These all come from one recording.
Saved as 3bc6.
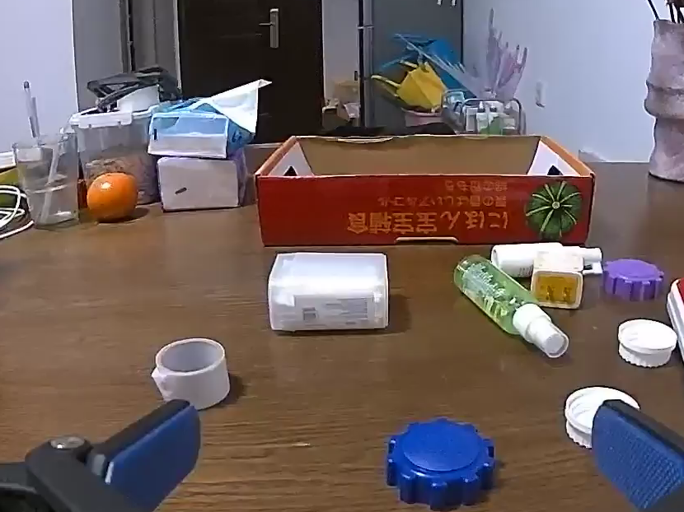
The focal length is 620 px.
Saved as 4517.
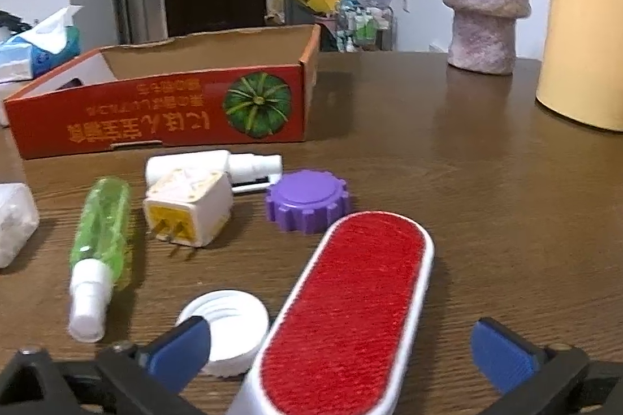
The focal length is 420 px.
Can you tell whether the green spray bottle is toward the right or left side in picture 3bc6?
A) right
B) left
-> A
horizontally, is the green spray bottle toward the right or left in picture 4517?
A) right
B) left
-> B
